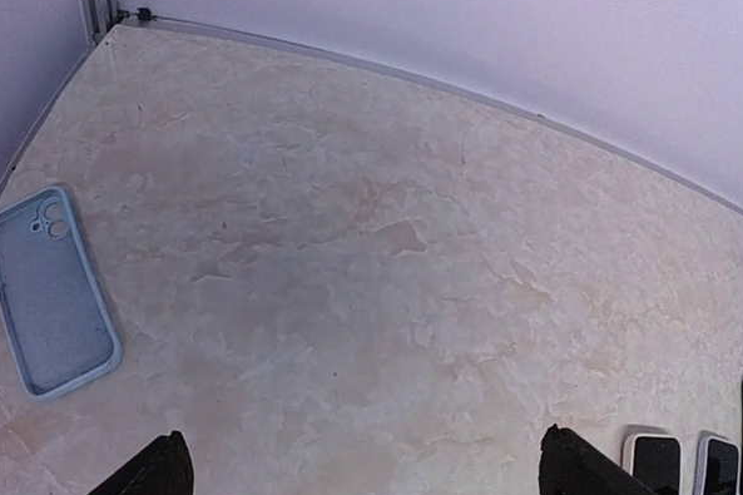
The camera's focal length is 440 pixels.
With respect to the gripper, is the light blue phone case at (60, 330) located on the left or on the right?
left
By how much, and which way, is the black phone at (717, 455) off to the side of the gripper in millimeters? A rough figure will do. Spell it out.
three hundred sixty millimetres to the right
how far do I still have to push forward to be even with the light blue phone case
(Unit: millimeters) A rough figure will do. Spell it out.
one hundred thirty-four millimetres
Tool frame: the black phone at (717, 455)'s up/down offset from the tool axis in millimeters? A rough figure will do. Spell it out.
two hundred thirty-nine millimetres down
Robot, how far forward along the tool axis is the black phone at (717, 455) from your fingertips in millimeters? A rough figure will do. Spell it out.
one hundred fifteen millimetres
